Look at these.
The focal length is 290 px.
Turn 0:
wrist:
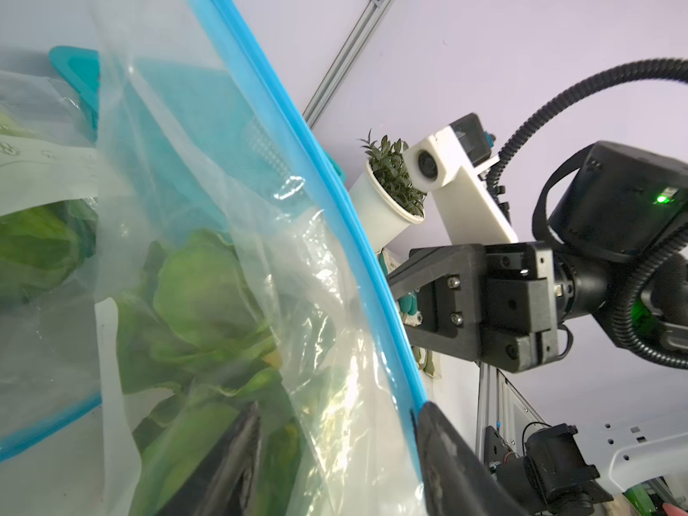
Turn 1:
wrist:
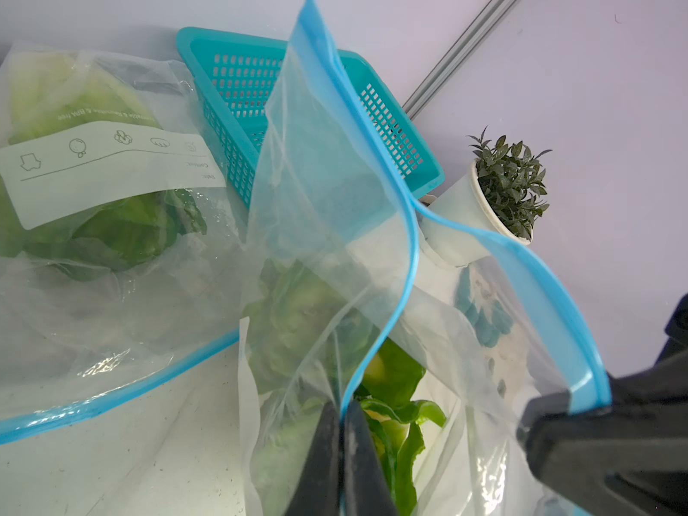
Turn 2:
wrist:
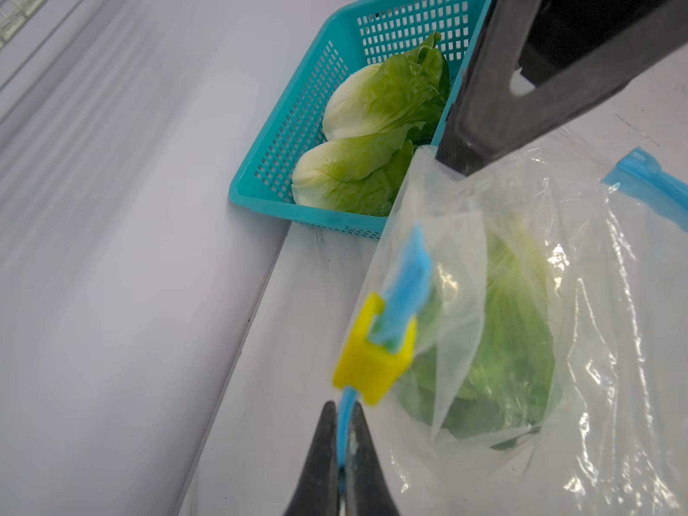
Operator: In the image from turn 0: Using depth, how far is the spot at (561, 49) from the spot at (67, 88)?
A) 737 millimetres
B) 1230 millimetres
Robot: A
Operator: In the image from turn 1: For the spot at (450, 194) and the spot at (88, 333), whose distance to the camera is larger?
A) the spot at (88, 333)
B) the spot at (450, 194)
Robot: B
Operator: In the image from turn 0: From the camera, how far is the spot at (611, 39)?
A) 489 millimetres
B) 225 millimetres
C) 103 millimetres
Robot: A
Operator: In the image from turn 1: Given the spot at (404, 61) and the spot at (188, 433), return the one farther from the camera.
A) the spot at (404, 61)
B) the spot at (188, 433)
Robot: A
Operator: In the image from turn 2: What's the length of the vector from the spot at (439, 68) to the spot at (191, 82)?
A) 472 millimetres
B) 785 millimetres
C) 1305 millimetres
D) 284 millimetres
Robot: D
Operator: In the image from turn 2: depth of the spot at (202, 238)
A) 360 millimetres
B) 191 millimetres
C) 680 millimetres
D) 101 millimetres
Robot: A
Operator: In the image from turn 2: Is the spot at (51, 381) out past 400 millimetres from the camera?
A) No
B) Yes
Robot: A
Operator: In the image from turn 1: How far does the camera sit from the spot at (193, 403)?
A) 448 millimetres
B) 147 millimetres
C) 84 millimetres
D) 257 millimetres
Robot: D
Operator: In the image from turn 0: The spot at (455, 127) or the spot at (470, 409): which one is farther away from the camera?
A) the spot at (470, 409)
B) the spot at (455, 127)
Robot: A
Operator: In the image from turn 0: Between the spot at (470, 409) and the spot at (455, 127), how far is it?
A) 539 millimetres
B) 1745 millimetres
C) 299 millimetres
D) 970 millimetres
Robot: A
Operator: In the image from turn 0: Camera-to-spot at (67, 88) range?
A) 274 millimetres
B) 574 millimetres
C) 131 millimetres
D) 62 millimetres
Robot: A
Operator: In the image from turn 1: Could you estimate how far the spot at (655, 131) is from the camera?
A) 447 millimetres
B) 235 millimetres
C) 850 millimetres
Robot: A
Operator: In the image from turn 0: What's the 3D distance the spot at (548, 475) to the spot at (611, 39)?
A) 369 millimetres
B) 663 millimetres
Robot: B
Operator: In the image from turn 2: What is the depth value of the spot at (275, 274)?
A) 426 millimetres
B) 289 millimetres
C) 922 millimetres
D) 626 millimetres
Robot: A
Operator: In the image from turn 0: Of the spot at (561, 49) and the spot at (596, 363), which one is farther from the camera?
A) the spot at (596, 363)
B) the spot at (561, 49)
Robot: A
